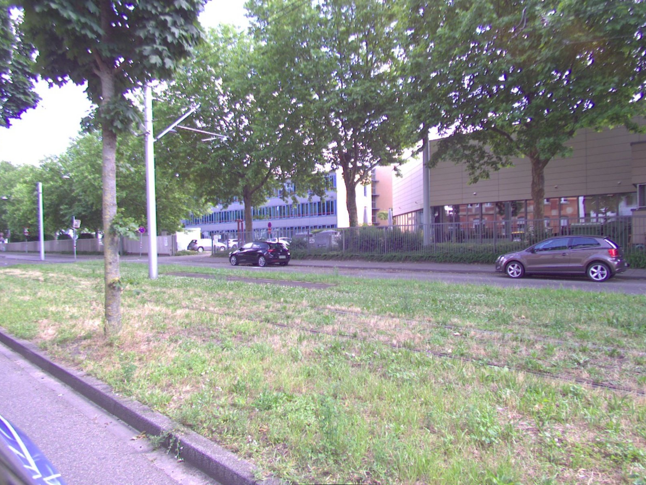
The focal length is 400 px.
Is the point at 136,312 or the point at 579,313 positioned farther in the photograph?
the point at 136,312

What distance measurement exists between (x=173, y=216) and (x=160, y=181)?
5428 millimetres

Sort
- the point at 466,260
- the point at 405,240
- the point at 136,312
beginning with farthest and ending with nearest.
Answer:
the point at 405,240 → the point at 466,260 → the point at 136,312

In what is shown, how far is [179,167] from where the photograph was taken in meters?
34.8

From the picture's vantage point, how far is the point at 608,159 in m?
21.5

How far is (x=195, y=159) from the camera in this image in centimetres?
3055

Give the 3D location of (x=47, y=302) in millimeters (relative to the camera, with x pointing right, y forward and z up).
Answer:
(-6706, 10103, -1423)

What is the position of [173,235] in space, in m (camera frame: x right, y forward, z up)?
(-16.50, 45.11, 0.74)

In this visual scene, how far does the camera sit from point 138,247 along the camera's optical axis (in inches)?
1722

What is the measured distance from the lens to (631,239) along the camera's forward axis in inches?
689

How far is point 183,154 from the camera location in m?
29.1

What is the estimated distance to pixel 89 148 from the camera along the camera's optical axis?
124 ft

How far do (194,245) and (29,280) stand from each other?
25.3 meters

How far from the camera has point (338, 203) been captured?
176 feet

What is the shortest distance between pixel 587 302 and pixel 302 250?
22.3 metres

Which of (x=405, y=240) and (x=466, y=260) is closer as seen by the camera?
(x=466, y=260)

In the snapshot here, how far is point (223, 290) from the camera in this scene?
1139cm

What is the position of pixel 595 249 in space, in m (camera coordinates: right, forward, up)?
(8.42, 12.11, -0.23)

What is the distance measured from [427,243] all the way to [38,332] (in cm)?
1832

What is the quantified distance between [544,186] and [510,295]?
1174cm

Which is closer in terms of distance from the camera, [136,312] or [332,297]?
[136,312]

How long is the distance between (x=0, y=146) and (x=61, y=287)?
4376 mm

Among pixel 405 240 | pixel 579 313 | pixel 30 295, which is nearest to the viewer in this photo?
pixel 579 313
